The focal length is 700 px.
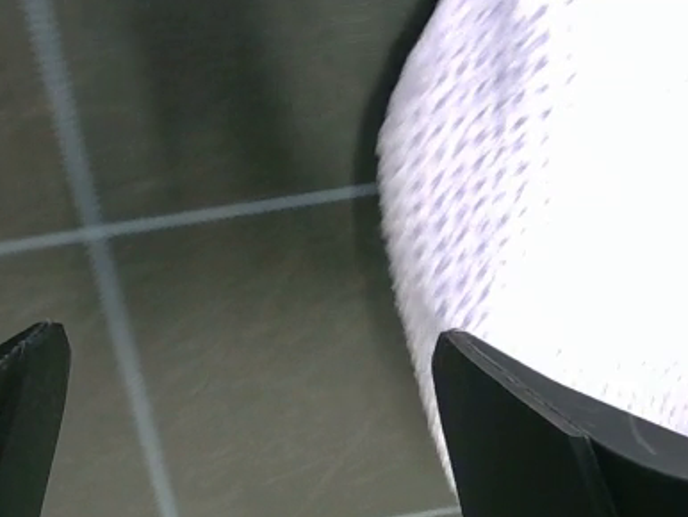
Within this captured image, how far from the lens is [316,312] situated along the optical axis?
179 millimetres

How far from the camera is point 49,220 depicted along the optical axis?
0.155 metres

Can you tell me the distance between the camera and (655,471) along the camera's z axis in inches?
2.91

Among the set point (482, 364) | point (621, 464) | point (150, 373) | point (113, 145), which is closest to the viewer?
point (621, 464)

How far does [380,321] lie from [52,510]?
0.108 meters

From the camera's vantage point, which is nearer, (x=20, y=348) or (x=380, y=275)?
(x=20, y=348)

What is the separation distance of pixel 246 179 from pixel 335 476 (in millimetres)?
95

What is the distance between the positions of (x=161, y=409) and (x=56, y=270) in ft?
0.158

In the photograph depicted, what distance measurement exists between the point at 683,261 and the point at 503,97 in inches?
2.62

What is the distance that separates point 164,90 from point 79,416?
0.296 ft

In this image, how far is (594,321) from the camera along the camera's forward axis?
18.2 centimetres

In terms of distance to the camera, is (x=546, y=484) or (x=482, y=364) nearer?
(x=546, y=484)

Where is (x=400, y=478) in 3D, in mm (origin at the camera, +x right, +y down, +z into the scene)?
(16, 65, 209)

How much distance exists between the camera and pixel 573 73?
0.154m

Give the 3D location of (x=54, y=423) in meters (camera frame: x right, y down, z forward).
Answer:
(-0.058, 0.033, 0.135)

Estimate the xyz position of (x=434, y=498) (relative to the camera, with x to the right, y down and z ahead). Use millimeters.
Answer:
(27, 72, 214)

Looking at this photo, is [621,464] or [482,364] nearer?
[621,464]

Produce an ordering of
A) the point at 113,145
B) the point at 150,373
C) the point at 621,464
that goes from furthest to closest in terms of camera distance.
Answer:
the point at 150,373, the point at 113,145, the point at 621,464

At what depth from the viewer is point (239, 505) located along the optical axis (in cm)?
20.3

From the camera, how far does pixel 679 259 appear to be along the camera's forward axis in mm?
181

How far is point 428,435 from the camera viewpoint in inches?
8.02

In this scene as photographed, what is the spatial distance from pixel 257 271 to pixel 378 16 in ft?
0.213

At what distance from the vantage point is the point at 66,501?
7.51 inches
